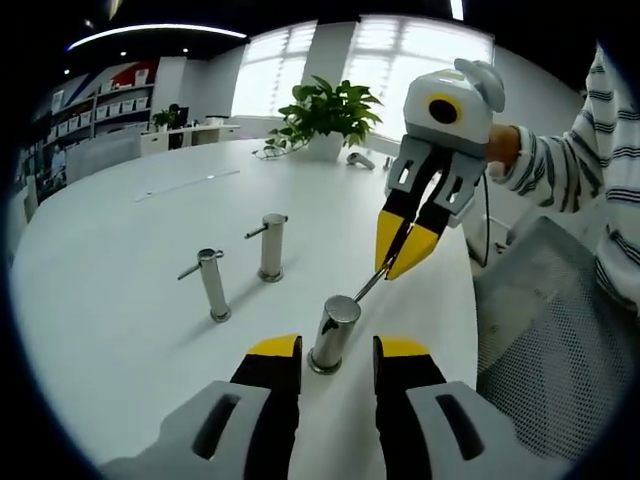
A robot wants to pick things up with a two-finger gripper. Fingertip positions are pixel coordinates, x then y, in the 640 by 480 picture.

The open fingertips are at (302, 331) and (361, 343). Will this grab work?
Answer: Yes

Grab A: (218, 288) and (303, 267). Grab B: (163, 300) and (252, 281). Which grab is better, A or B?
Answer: B

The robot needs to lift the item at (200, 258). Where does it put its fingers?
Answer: [[177, 281], [253, 291]]

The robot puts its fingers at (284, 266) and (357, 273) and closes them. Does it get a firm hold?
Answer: No

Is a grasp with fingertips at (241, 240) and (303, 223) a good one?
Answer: No

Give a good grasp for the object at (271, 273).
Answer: [[238, 247], [299, 247]]

